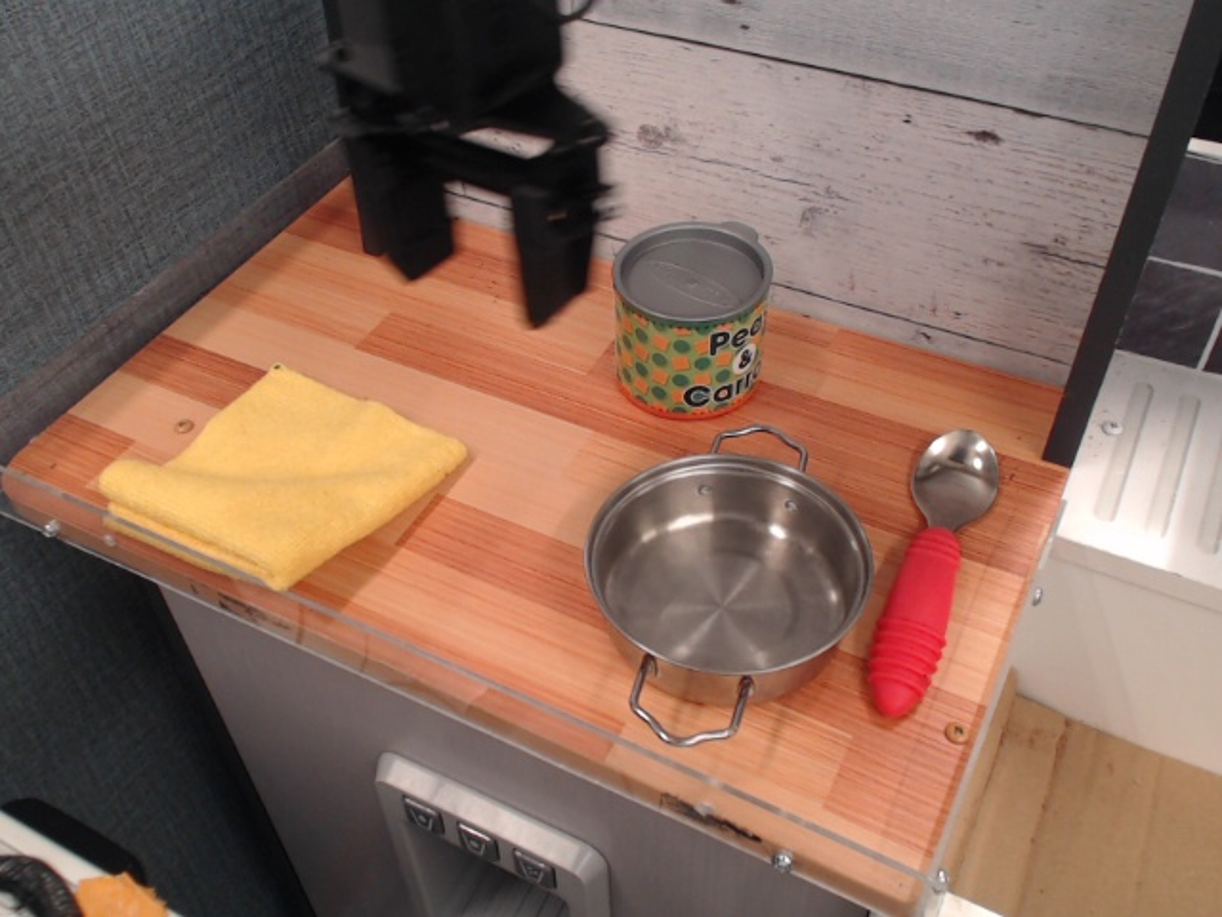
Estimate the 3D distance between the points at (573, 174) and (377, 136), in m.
0.07
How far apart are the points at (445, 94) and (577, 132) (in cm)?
4.0
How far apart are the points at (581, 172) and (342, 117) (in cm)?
8.5
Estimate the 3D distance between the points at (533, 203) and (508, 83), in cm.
3.7
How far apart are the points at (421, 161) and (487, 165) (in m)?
0.03
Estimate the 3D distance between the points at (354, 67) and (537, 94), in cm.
6.0
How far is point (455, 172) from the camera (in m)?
0.35
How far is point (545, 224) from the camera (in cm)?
32.5
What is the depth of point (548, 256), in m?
0.33
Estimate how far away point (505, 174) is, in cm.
33.6
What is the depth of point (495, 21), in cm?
31.5
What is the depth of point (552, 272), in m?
0.34
